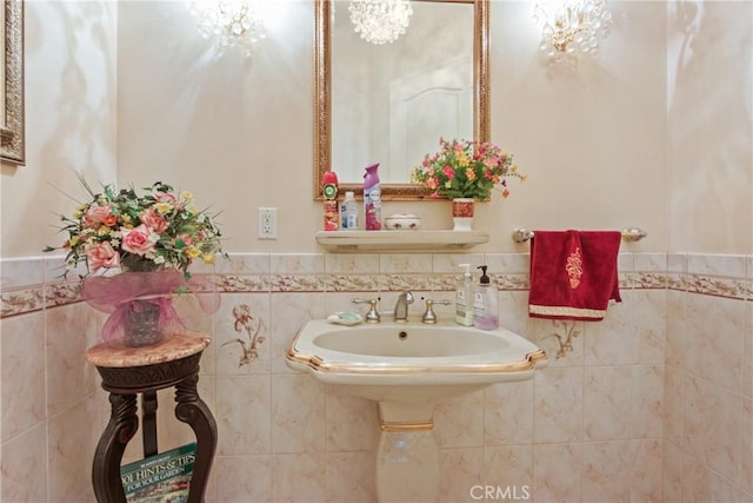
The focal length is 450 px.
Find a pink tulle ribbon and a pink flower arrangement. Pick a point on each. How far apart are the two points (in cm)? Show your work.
Pink tulle ribbon: pixel (142, 296), depth ≈ 127.9 cm
Pink flower arrangement: pixel (139, 232), depth ≈ 121.8 cm
Gap across the image ≈ 18.0 cm
Depth gap = 127.9 − 121.8 = 6.1 cm
Straight-line distance = √(gap across the image² + depth gap²) = √(18.0² + 6.1²) = 19.0 cm
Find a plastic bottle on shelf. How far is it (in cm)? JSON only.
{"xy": [372, 199], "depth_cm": 159.1}
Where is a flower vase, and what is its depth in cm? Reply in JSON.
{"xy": [144, 308], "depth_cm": 130.5}
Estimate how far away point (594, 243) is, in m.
1.617
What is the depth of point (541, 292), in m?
1.619
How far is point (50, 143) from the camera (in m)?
1.349
